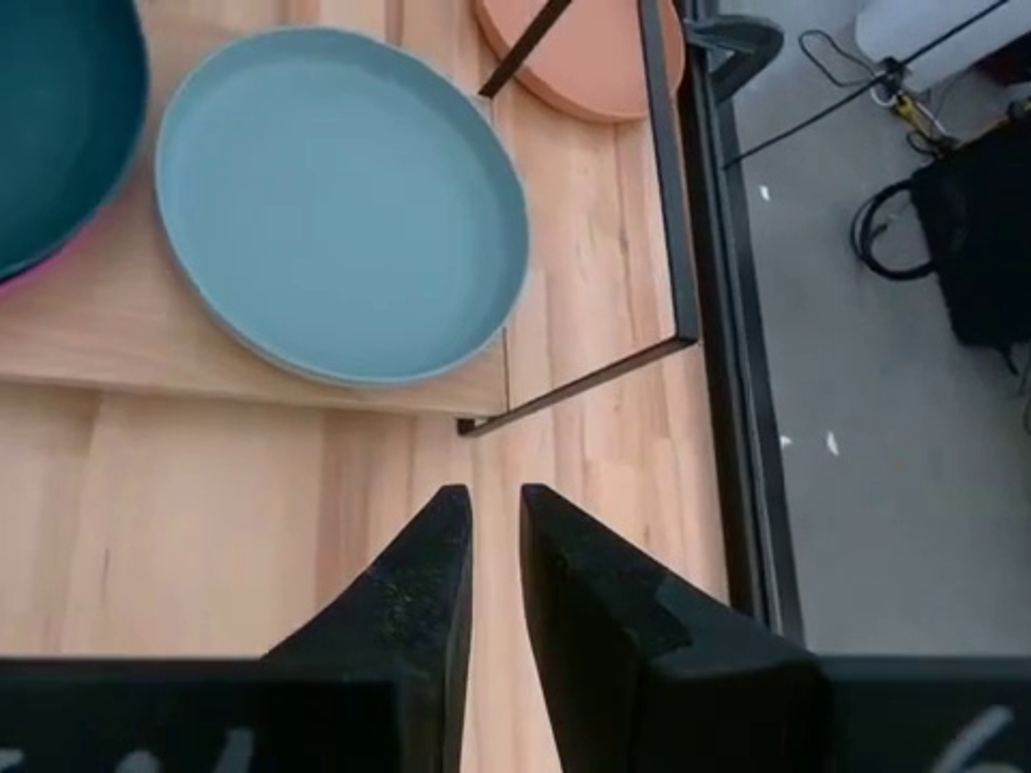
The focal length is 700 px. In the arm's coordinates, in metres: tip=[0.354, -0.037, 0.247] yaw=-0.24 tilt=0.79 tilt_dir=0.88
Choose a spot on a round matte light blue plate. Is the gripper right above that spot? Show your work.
Round matte light blue plate: pixel (342, 205)
Spot straight below the gripper: (243, 589)
Offset right in the image ≈ 0.022 m
Offset up in the image ≈ 0.181 m
Image right, in the arm's axes = (cos(yaw), sin(yaw)) = (cos(-0.24), sin(-0.24)) = (0.971, -0.238)
Image up, in the arm's axes = (-sin(yaw), cos(yaw)) = (0.238, 0.971)
Move = offset right · image right + offset up · image up = 0.022 · (0.971, -0.238) + 0.181 · (0.238, 0.971) = (0.064, 0.171) m
Goal = tip + move = (0.354, -0.037) + (0.064, 0.171) = (0.418, 0.134) m
Distance to move = √(0.064² + 0.171²) = 0.183 m
Lined up (within 0.02 m)? 0.183 ≥ 0.02, so no
